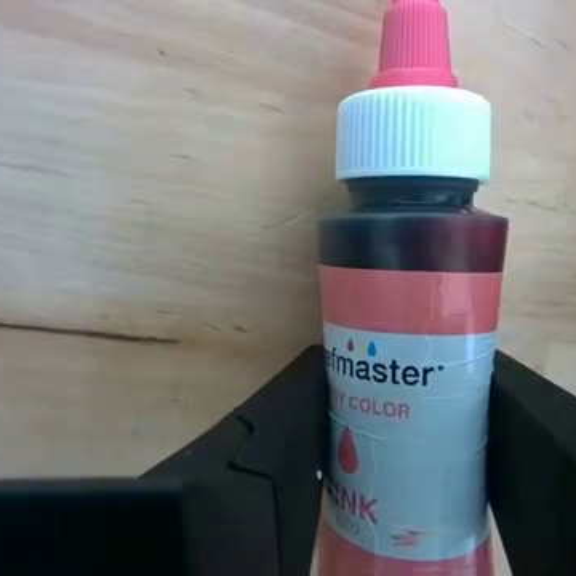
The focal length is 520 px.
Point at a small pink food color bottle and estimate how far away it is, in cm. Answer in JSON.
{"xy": [413, 247], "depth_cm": 8.3}
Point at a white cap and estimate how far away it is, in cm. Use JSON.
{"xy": [413, 128], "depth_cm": 8.4}
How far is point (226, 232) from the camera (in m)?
0.113
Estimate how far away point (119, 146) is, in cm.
10.4
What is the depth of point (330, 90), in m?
0.116
